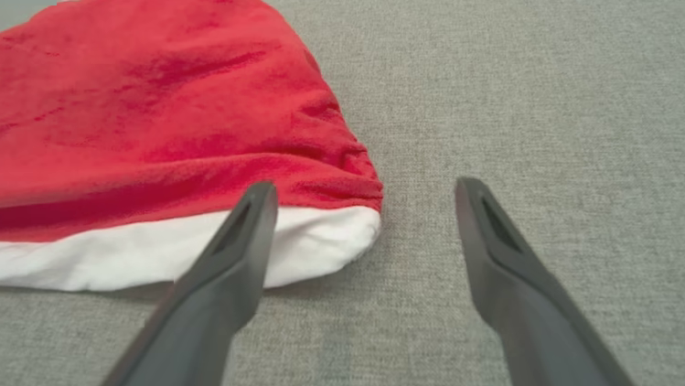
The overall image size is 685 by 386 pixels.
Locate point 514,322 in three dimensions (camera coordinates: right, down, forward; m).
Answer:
(0.029, 0.022, 0.078)

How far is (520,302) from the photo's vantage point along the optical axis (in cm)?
7.7

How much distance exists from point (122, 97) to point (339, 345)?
0.406 ft

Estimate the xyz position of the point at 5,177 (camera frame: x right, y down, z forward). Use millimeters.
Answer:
(-130, -6, 173)

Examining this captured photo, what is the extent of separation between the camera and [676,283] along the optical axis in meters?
0.139

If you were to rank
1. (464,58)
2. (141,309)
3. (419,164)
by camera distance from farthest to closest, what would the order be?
(464,58) → (419,164) → (141,309)

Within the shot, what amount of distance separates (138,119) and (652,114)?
21.1 cm

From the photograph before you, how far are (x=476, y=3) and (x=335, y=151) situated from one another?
0.179 metres

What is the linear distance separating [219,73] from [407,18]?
143 mm

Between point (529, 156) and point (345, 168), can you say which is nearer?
point (345, 168)

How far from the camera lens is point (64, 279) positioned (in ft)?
0.544

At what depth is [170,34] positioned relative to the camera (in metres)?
0.174

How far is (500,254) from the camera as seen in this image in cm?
8.4

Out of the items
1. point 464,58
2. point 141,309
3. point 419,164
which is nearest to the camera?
point 141,309

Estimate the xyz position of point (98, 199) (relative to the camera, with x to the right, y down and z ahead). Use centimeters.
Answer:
(-8.8, 0.2, 16.4)

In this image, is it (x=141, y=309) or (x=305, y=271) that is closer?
(x=305, y=271)

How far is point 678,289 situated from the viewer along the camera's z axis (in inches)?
5.43

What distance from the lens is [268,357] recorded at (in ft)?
0.472

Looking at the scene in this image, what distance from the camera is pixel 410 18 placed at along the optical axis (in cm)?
26.5

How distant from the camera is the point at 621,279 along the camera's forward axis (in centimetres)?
14.3

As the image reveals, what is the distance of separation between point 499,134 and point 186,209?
5.06 inches

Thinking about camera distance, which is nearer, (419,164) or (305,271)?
(305,271)

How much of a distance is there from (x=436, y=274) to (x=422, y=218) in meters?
0.023
